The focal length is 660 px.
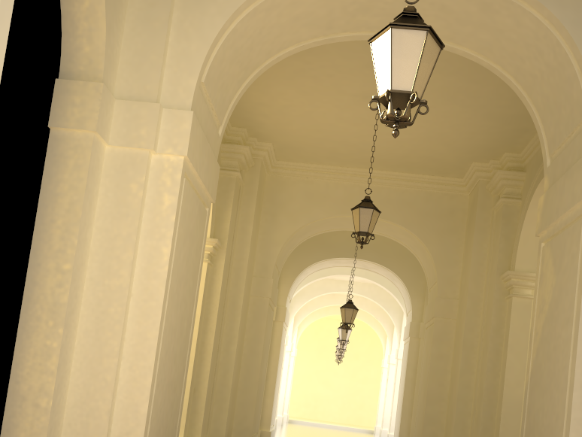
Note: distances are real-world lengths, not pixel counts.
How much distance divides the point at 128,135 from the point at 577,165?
410 centimetres

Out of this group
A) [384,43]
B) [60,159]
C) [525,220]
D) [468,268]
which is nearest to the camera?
[384,43]

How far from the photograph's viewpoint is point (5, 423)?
523 cm

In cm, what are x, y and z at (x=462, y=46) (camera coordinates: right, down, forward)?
(187, -185, 770)

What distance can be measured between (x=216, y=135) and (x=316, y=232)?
863 centimetres

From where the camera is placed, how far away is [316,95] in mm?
11667

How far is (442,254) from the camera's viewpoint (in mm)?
14392

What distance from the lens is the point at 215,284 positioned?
41.7 ft

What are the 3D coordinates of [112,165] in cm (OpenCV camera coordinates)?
(-161, -46, 610)

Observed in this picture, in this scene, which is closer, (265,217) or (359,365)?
(265,217)

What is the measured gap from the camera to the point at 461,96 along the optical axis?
1108 centimetres

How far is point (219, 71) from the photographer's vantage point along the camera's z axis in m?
6.91

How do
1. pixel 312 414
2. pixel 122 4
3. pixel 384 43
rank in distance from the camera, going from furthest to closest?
pixel 312 414 > pixel 122 4 > pixel 384 43

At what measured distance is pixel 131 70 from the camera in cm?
633

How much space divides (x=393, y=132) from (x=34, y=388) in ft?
11.5

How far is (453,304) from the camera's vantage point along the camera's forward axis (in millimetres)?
14050

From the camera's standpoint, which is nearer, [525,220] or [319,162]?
[525,220]

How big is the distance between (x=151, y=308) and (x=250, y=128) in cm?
799

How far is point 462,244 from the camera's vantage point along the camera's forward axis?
14425mm

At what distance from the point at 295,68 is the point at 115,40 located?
498 cm

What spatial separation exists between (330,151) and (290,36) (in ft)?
21.5

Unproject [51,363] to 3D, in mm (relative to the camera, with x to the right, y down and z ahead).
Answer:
(-2001, 1197, 5345)

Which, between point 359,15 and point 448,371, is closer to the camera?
point 359,15
